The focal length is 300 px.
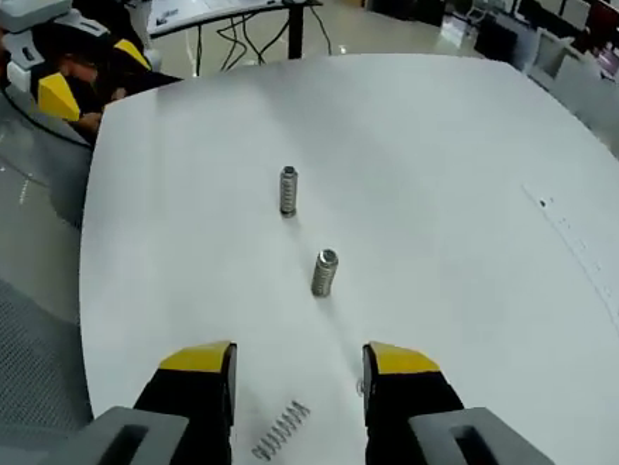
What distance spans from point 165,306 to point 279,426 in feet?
0.454

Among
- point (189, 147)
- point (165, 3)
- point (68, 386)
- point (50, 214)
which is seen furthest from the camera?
point (165, 3)

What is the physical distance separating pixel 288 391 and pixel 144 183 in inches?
10.96

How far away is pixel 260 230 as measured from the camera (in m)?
0.289

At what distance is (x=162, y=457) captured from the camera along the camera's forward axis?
4.4cm

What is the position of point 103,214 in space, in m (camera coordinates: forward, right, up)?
(0.285, -0.236, 0.017)

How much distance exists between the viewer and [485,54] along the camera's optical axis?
10.289 feet

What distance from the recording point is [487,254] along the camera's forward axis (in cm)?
28.7

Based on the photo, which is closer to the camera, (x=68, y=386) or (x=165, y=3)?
(x=68, y=386)

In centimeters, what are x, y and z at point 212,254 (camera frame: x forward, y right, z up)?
(26.9, -9.1, -2.1)

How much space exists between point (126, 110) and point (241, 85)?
21.1cm

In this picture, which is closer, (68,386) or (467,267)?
(68,386)

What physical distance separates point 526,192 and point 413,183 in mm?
198

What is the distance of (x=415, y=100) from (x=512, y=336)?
0.412 m

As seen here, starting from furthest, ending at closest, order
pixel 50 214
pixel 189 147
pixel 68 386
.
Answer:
pixel 189 147
pixel 50 214
pixel 68 386

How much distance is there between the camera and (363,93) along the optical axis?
1.534ft

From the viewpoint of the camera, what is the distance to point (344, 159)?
0.357m

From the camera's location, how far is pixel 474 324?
240 mm

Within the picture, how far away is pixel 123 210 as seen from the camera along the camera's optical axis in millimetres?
291

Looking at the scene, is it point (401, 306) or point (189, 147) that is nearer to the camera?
point (401, 306)

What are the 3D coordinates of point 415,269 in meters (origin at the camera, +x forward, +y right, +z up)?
(0.273, 0.102, -0.036)

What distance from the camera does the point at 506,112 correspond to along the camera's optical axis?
508 millimetres

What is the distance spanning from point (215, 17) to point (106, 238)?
35.7cm
